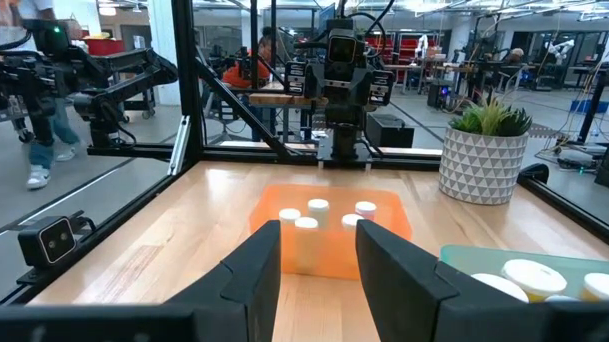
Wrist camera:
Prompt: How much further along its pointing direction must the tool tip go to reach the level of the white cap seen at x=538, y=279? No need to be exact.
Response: about 14 centimetres

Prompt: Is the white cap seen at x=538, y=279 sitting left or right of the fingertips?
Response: right

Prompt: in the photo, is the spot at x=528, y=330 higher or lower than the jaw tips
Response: lower

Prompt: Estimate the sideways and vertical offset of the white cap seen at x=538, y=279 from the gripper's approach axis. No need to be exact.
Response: right by 20 centimetres, down by 12 centimetres

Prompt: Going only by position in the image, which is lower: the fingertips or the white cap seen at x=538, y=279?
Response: the white cap seen at x=538, y=279

